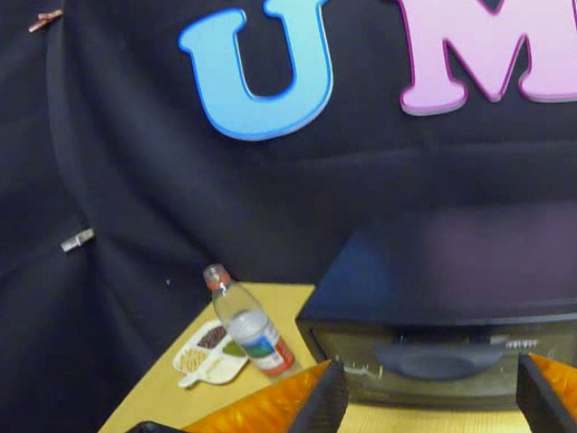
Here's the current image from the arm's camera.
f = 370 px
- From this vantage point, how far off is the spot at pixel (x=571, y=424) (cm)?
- 6.3 cm
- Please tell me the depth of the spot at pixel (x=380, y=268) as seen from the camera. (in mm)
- 372 mm
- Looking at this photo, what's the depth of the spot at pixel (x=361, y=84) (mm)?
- 591 mm
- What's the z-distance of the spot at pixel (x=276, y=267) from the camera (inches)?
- 33.1 in
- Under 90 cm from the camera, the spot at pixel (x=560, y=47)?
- Yes
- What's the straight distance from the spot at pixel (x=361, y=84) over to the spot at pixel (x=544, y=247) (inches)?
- 17.4 in
